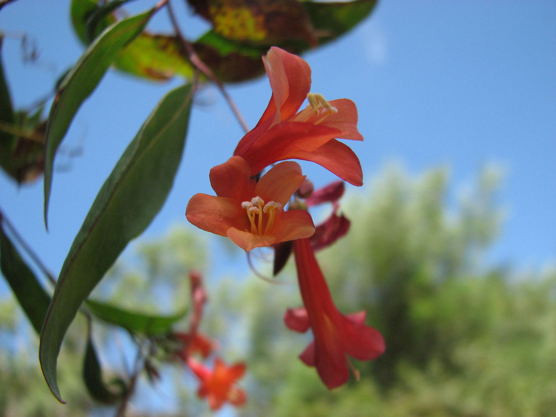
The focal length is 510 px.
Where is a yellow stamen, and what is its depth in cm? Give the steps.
Position in the image: (260, 210)
Endpoints: (258, 196), (263, 234)
Size in pixels = √((263 − 258)² + (234 − 196)²) = 38 px
True size ≈ 1.0 cm
Depth = focal length × true size ÷ size in pixels = 510 × 1.0 ÷ 38 = 13.4 cm
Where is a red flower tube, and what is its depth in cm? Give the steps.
Position in the image: (328, 324)
Endpoints: (294, 240), (348, 377)
Size in pixels = √((348 − 294)² + (377 − 240)²) = 147 px
True size ≈ 5.0 cm
Depth = focal length × true size ÷ size in pixels = 510 × 5.0 ÷ 147 = 17.3 cm
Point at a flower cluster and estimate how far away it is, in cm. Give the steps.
Position in the image: (291, 225)
Endpoints: (280, 50), (327, 386)
Size in pixels = √((327 − 280)² + (386 − 50)²) = 339 px
True size ≈ 9.7 cm
Depth = focal length × true size ÷ size in pixels = 510 × 9.7 ÷ 339 = 14.6 cm
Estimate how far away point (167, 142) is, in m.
0.212
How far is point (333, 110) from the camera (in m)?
0.148
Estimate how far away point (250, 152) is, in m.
0.143
